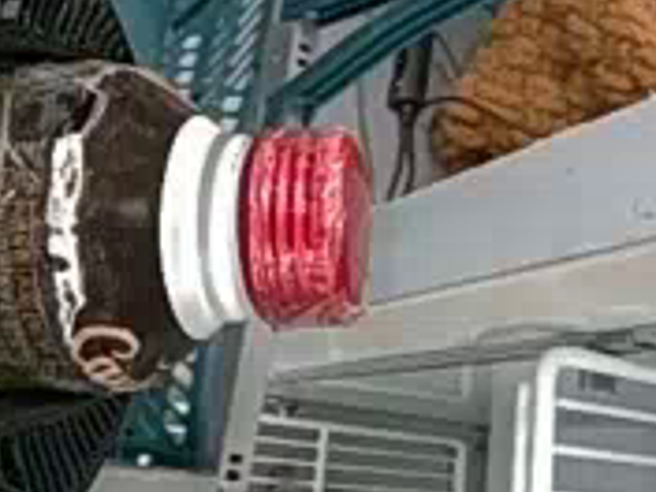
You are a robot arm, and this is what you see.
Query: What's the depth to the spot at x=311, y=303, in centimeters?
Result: 13.9
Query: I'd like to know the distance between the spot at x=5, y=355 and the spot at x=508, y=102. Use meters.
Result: 1.009
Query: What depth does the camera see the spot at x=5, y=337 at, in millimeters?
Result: 149
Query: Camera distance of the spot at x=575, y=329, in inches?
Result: 12.1
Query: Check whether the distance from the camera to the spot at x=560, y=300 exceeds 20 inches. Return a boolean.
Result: false
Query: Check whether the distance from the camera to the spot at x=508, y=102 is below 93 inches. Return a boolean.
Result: true
